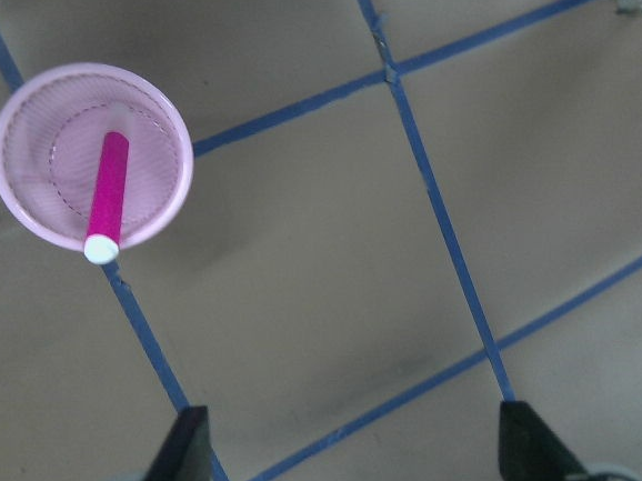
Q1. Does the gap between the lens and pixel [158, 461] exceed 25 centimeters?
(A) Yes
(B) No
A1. B

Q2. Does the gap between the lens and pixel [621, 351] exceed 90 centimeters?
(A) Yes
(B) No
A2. B

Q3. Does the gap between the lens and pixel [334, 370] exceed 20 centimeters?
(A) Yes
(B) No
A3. A

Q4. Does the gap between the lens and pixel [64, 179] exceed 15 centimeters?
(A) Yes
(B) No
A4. A

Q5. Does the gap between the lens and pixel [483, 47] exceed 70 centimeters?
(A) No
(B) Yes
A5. A

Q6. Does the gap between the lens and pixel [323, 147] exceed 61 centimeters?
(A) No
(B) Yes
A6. A

